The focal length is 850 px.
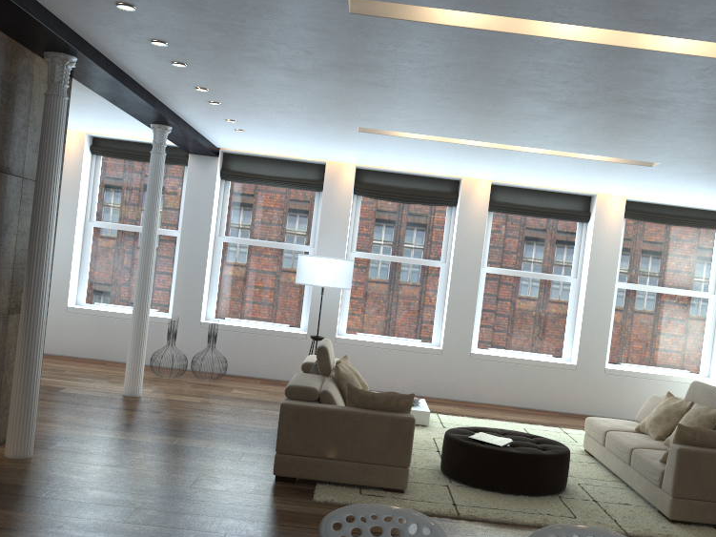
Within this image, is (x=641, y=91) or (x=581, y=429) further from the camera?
(x=581, y=429)

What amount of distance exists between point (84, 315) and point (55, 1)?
22.8 feet

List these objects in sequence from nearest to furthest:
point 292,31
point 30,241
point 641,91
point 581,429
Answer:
point 292,31 → point 641,91 → point 30,241 → point 581,429

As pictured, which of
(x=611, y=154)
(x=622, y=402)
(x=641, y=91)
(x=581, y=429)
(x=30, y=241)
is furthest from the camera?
(x=622, y=402)

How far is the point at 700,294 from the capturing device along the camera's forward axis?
11.7 m

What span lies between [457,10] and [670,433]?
4993mm

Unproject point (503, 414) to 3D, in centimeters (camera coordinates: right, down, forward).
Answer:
(186, 186, 1067)

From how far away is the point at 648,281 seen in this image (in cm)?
1173

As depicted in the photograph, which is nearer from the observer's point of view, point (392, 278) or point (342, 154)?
point (342, 154)

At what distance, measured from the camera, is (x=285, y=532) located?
506 cm

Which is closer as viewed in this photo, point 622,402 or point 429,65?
point 429,65

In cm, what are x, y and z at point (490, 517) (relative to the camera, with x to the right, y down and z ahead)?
(92, 173, 580)

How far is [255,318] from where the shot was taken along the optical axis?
1176cm

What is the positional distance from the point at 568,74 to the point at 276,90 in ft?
8.46

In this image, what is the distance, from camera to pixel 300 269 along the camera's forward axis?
10.3 metres

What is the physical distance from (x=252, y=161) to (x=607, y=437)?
6218 mm

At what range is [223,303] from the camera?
11.8m

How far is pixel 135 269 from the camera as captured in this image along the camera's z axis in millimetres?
11780

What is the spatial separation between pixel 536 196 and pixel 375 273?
97.1 inches

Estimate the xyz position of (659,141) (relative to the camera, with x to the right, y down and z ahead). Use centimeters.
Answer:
(256, -108, 715)

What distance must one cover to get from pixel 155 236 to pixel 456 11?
17.5 feet

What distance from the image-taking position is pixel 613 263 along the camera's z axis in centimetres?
1137

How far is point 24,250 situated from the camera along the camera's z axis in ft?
21.1
